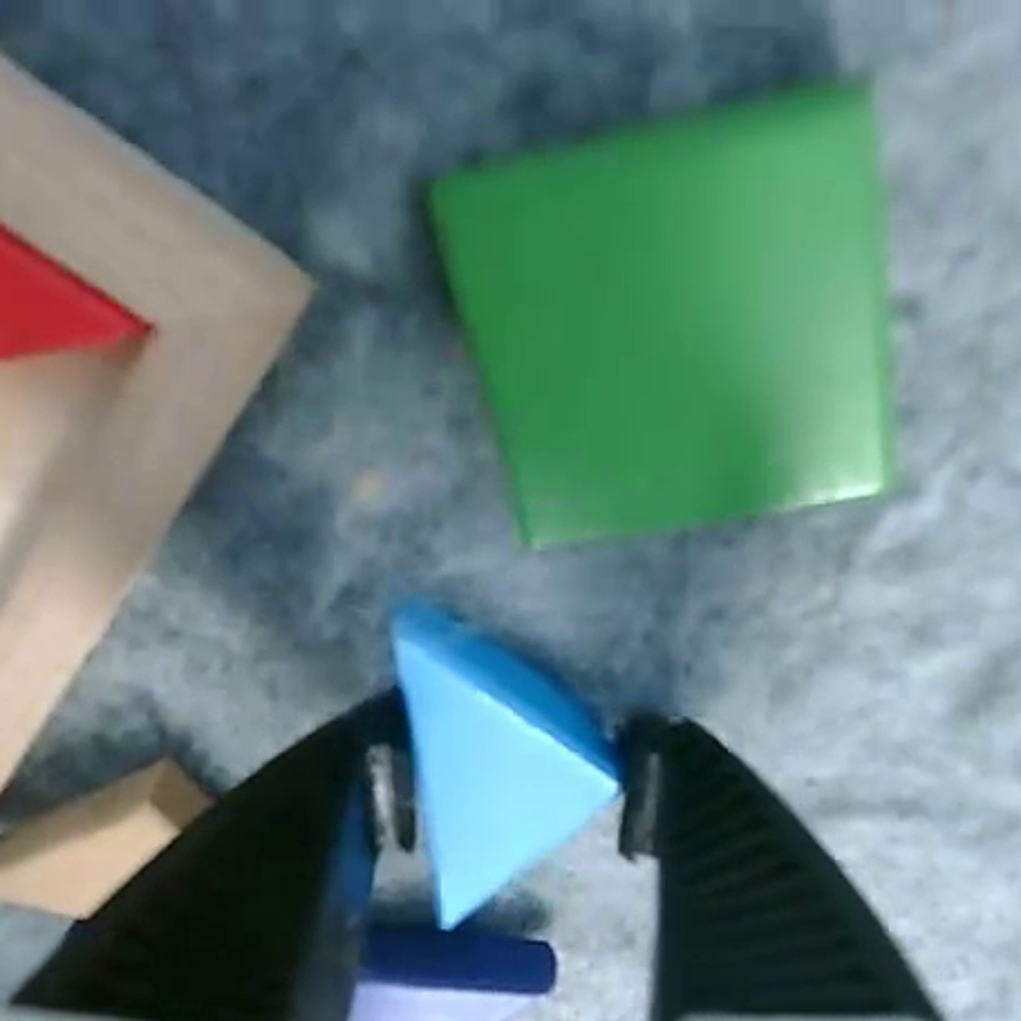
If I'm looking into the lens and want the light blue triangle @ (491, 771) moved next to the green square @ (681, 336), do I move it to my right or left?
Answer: left
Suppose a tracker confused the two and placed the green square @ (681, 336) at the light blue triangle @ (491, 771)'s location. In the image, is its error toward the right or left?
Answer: left
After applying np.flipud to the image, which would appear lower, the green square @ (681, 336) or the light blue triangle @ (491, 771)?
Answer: the green square
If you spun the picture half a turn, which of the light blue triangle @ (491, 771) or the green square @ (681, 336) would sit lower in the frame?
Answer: the green square
